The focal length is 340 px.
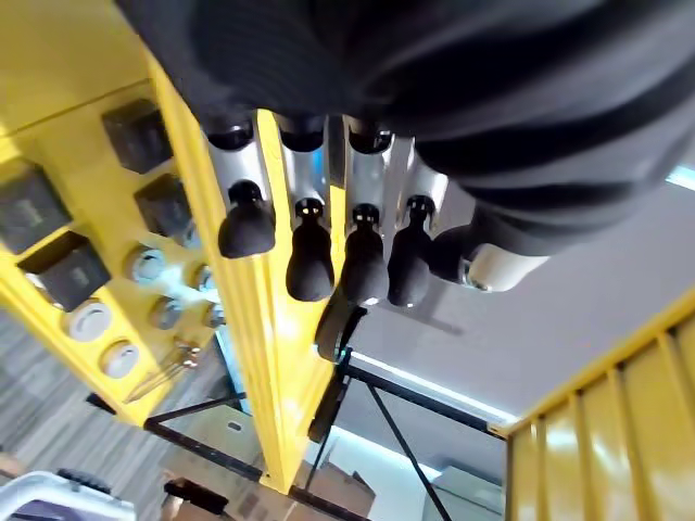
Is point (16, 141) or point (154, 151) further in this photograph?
point (154, 151)

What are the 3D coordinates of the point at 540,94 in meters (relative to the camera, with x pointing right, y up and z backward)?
(0.025, 0.025, -0.046)

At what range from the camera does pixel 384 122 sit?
0.067m

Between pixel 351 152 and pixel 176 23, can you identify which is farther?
pixel 351 152

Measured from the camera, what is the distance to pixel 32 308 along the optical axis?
587mm

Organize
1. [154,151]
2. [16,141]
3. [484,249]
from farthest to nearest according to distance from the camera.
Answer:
[154,151], [16,141], [484,249]

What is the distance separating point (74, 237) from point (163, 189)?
0.211 metres

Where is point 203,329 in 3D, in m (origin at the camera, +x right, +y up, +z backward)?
(-0.516, -0.170, -1.155)

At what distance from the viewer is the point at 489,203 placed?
0.219ft

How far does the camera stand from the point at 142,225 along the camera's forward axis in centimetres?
76.3

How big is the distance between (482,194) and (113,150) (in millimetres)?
776

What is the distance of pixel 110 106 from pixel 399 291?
733mm

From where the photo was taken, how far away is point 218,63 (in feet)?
0.232

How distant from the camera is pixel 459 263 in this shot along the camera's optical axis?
0.338ft

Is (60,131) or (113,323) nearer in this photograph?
(60,131)

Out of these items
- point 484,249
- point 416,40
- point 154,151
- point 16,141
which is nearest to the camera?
point 416,40

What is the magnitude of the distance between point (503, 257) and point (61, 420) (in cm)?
137.5

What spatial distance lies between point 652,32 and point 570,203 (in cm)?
2.7

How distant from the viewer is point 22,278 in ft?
1.821

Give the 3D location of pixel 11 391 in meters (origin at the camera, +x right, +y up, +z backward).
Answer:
(-0.860, -0.280, -0.836)

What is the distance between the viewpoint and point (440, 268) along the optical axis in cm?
11.1

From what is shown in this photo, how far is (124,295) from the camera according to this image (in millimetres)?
785

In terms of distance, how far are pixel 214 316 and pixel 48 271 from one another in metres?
0.637
